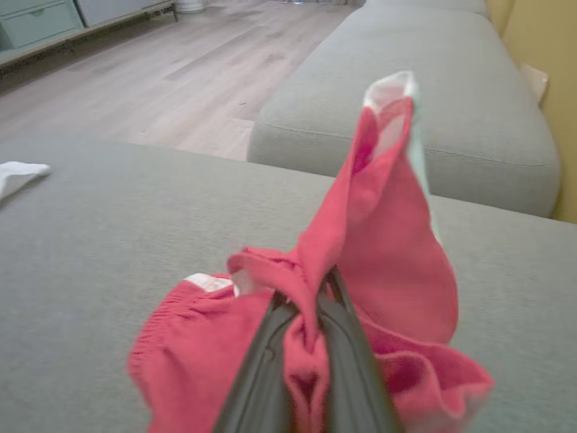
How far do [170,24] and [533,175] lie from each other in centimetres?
309.8

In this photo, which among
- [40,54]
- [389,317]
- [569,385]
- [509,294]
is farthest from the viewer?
[40,54]

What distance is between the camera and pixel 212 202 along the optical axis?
329 mm

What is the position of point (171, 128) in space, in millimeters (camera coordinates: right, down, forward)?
(-489, -367, 1303)

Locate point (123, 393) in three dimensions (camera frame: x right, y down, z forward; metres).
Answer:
(-0.107, 0.115, 0.187)

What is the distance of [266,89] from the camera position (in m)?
1.554

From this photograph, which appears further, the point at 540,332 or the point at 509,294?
the point at 509,294

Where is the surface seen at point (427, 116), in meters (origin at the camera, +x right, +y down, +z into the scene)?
(0.238, -0.171, 0.507)

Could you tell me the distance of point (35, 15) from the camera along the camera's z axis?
1.743 m

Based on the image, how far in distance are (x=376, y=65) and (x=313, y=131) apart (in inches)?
10.50

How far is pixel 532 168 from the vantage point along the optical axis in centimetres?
44.7

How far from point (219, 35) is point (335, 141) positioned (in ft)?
7.496

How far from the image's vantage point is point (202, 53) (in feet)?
6.666

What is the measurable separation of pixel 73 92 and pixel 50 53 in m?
0.926

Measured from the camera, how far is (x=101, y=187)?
0.362 meters

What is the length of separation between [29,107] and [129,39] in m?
1.168

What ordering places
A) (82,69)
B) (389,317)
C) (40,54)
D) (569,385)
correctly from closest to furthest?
(389,317), (569,385), (82,69), (40,54)

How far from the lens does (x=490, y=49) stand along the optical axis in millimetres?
780

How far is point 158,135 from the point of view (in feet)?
4.137

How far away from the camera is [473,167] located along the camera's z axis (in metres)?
0.460

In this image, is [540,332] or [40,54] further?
[40,54]

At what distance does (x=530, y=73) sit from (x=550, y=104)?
16.0cm
